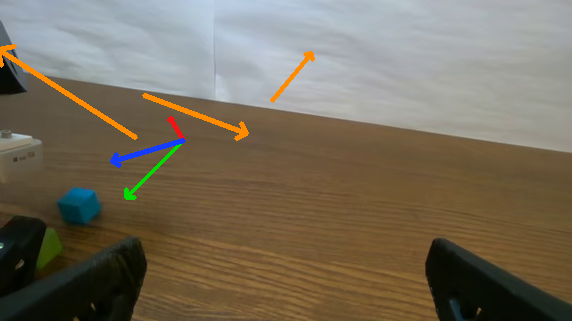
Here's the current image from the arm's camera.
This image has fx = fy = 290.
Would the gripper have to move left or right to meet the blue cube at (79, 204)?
Left
